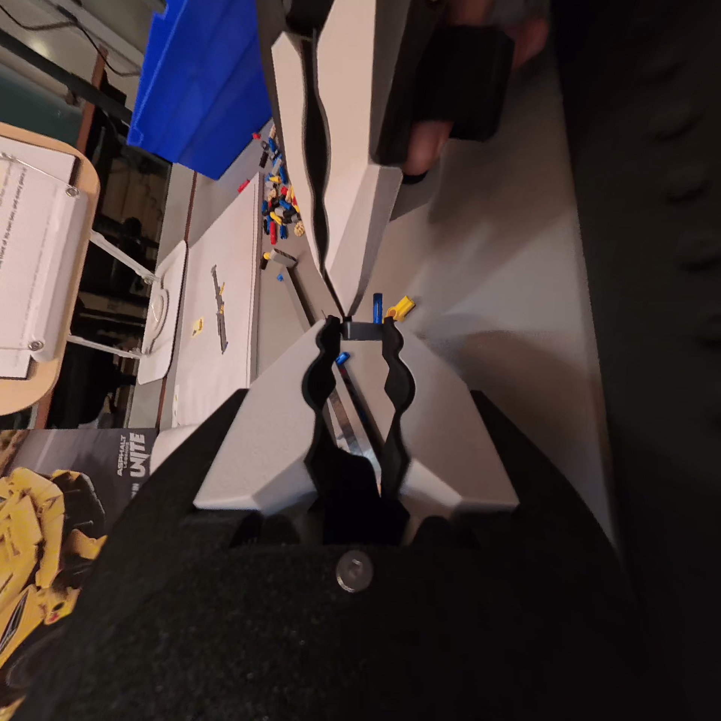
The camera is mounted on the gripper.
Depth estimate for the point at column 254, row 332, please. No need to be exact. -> approx. 28 cm
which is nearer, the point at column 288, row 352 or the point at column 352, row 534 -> the point at column 288, row 352
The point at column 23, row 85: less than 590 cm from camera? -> yep
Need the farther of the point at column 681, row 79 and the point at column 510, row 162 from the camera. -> the point at column 510, row 162
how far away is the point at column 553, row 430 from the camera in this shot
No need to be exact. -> approx. 12 cm
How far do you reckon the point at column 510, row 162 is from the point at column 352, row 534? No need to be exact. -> approx. 19 cm
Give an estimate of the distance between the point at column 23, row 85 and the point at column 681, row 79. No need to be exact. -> approx. 511 cm
